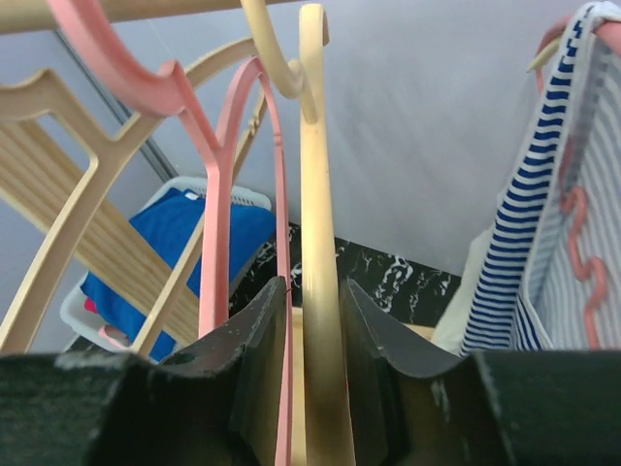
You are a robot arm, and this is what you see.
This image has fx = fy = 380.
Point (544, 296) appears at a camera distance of 0.249 metres.
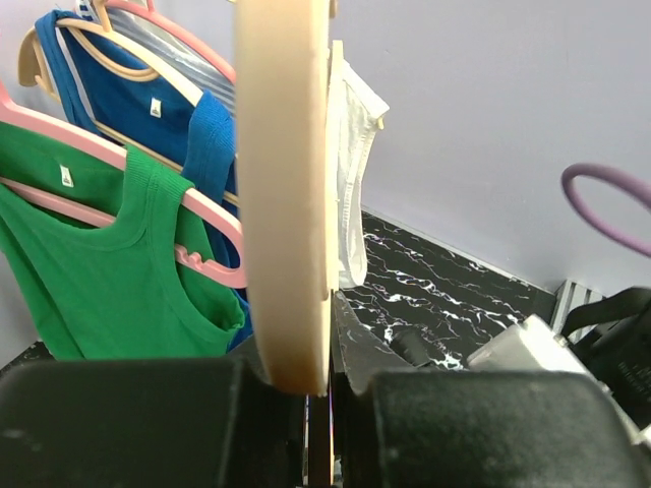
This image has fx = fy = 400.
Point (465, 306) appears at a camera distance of 0.758 metres.
